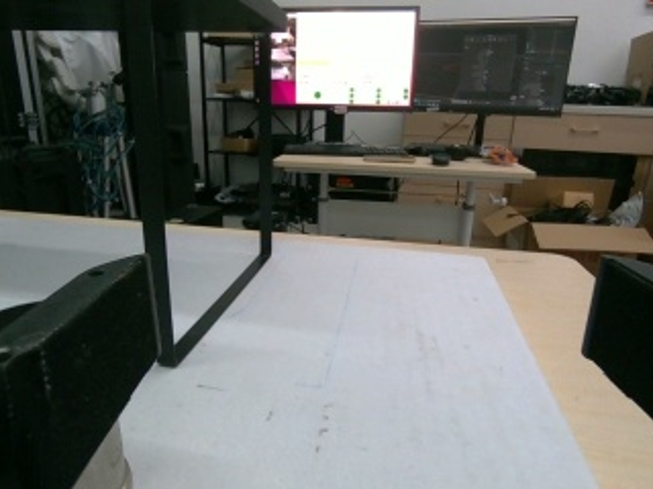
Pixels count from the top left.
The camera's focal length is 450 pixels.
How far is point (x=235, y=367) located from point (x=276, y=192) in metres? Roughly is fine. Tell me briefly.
Roughly 3.0 m in a straight line.

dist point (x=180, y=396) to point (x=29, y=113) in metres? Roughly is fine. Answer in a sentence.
They're about 2.6 m apart.

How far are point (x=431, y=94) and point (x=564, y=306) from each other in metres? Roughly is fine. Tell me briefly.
Estimated: 1.4 m.

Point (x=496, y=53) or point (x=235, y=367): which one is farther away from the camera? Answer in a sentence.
Point (x=496, y=53) is further away.

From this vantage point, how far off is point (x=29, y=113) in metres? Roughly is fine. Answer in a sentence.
It's 2.2 m away.

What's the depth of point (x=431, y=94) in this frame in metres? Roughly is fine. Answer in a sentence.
It's roughly 1.6 m from the lens.

